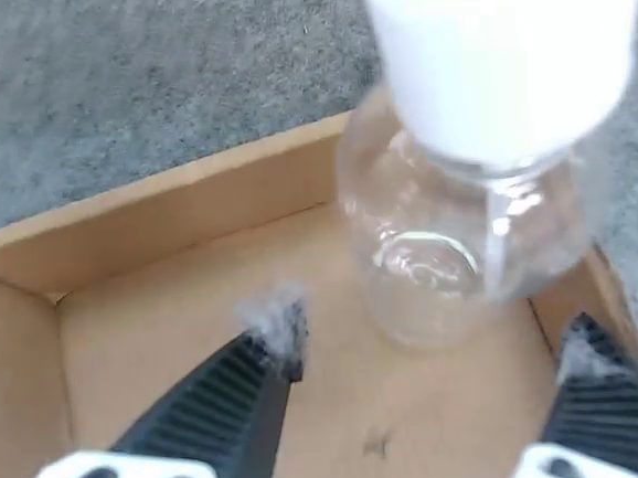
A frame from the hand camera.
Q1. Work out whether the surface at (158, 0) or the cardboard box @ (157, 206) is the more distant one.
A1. The surface at (158, 0).

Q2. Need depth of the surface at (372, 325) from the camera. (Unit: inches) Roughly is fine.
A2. 6 inches.

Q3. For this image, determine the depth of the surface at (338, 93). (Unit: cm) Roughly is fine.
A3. 18 centimetres.

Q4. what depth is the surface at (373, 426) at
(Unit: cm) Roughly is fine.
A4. 14 centimetres.

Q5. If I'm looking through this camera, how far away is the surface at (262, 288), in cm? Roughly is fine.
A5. 16 centimetres.

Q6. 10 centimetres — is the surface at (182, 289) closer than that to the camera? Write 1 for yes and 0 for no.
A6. 0

